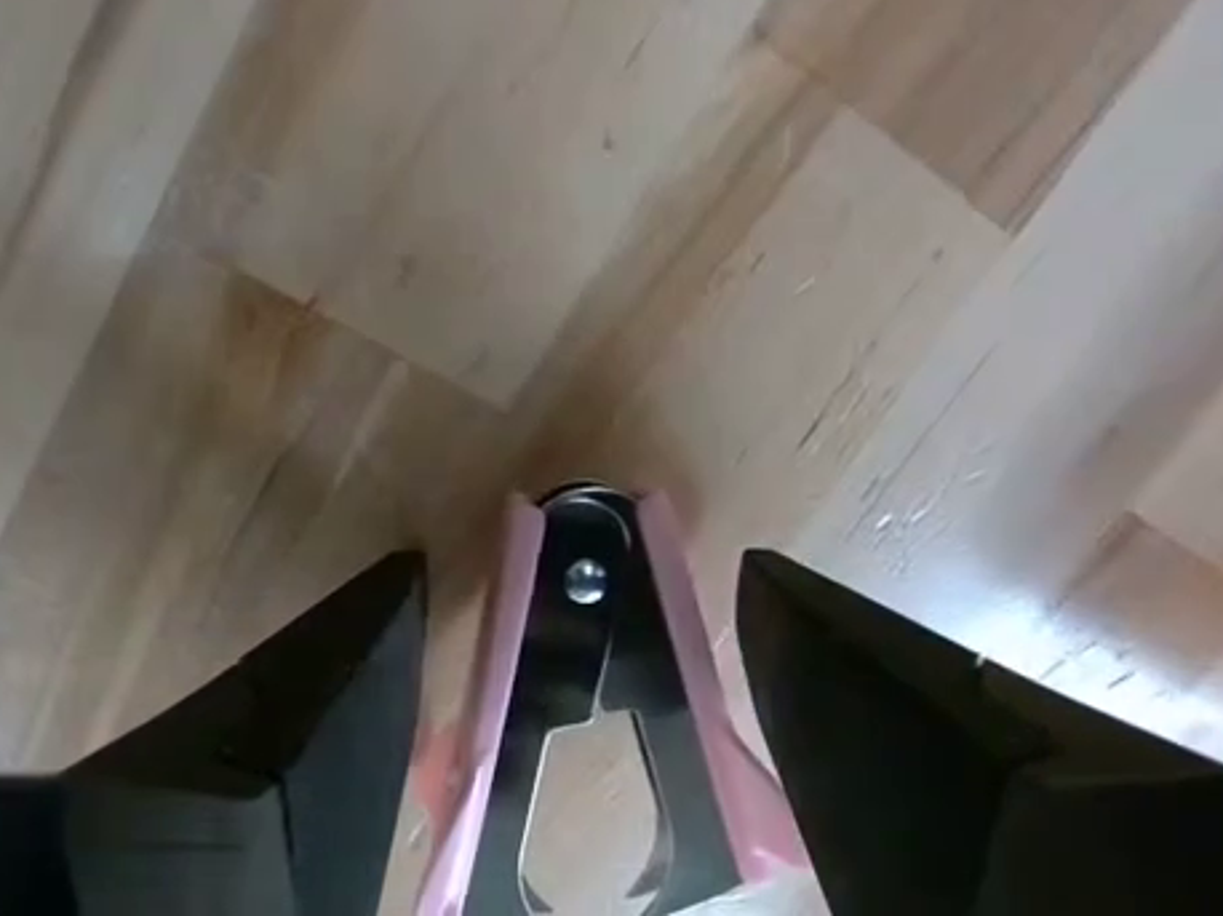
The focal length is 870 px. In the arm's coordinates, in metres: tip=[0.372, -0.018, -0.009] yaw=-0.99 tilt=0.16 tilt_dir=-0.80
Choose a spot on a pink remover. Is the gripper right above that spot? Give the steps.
Pink remover: pixel (580, 717)
Going straight down, the gripper lands at: (595, 582)
Offset right in the image ~ -0.005 m
Offset up in the image ~ -0.013 m
Image right, in the arm's axes = (cos(yaw), sin(yaw)) = (cos(-0.99), sin(-0.99)) = (0.549, -0.836)
Image up, in the arm's axes = (-sin(yaw), cos(yaw)) = (0.836, 0.549)
Move = offset right * image right + offset up * image up = -0.005 * (0.549, -0.836) + (-0.013) * (0.836, 0.549) = (-0.014, -0.003) m
Goal = tip + move = (0.372, -0.018) + (-0.014, -0.003) = (0.358, -0.021) m
Distance to move = sqrt((-0.014)**2 + (-0.003)**2) = 0.014 m
Lined up (within 0.02 m)? 0.014 < 0.02, so yes
